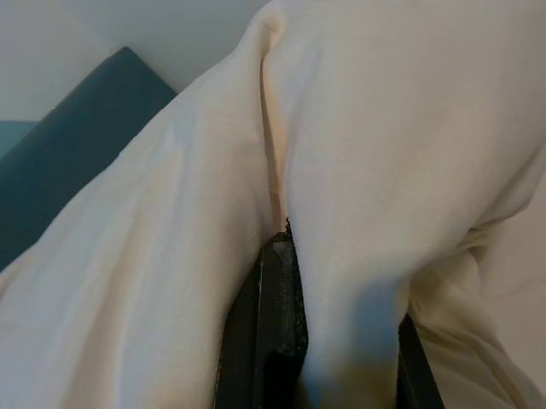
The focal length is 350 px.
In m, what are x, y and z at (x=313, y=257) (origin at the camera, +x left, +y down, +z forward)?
(-0.007, 0.011, 0.068)

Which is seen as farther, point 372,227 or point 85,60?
point 85,60

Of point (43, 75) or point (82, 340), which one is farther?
point (43, 75)

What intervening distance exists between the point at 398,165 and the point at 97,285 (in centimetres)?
8.7

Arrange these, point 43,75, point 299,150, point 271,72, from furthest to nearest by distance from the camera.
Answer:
point 43,75
point 271,72
point 299,150

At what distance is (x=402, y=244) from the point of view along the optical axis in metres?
0.06

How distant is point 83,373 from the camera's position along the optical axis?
0.09 meters

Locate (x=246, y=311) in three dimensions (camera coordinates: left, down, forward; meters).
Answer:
(0.006, 0.023, 0.072)

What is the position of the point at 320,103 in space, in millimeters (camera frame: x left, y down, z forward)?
(-11, -24, 87)

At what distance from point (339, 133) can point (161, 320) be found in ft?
0.18

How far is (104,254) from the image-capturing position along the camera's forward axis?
10.5 cm

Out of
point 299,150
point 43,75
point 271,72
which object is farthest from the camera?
point 43,75

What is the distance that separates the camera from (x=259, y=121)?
0.362 feet

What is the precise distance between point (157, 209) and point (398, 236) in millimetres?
66

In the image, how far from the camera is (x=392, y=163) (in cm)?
6.9

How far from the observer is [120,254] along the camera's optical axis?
9.8 centimetres

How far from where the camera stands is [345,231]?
6.5 centimetres

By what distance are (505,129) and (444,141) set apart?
1.5cm

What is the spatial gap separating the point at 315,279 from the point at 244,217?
0.03 m

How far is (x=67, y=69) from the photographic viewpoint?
849mm

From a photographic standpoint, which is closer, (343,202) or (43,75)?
(343,202)

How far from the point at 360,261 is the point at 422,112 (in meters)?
0.04

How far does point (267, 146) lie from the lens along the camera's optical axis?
0.348 feet
